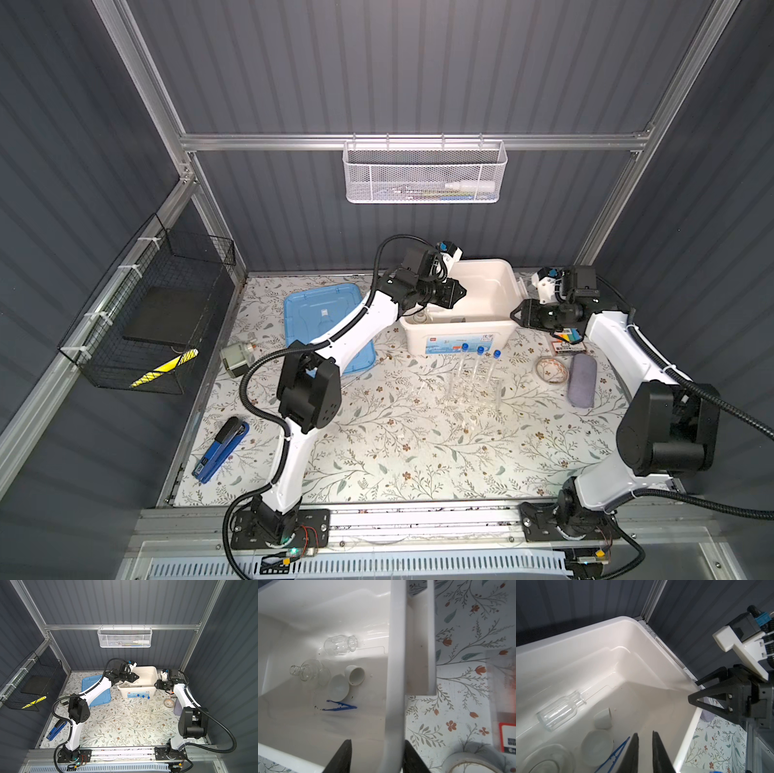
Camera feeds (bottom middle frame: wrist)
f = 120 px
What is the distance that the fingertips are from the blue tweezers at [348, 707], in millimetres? The distance from the fingertips to the blue tweezers at [348, 707] is 215 mm.
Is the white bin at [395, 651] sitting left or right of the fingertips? To center on the white bin at [395, 651], the arm must translate right.
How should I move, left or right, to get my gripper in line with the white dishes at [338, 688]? With the gripper as reference, the white dishes at [338, 688] sits to the left.
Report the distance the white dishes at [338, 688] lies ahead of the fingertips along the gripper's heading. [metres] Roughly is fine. The gripper's remaining advance to be level with the white dishes at [338, 688] is 0.19 m.
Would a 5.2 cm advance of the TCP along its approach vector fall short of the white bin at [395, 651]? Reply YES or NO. NO
